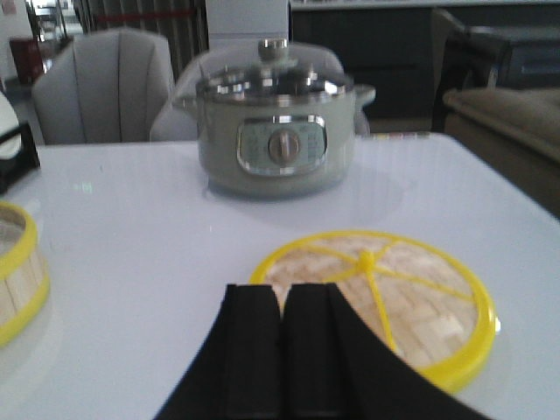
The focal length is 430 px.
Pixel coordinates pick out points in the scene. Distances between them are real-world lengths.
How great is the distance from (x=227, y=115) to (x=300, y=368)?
1.686 ft

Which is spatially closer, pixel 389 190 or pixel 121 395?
pixel 121 395

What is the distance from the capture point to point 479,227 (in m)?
0.54

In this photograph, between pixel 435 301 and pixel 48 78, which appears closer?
pixel 435 301

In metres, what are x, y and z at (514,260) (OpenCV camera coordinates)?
(0.259, 0.066, 0.473)

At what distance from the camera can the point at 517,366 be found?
13.38 inches

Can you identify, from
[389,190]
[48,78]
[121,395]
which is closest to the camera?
[121,395]

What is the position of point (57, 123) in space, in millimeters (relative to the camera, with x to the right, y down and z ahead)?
(-740, -256, 1462)

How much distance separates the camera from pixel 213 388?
76 mm

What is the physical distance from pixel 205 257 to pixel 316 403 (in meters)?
0.43

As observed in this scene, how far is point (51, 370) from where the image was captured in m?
0.35

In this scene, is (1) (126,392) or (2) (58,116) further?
(2) (58,116)

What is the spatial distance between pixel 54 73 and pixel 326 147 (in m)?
1.21

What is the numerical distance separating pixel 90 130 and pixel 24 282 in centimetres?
126.2

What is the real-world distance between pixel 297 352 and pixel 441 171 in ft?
2.25

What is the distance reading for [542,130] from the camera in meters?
1.20

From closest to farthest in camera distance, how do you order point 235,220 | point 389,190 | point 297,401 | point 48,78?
1. point 297,401
2. point 235,220
3. point 389,190
4. point 48,78

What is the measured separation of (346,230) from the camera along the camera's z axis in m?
0.50

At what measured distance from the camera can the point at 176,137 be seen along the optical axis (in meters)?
0.95

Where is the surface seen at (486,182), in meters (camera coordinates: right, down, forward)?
(0.321, -0.027, 0.668)

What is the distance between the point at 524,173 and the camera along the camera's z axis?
1.25 metres

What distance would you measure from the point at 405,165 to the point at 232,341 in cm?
69.8

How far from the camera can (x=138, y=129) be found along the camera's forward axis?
4.899 ft
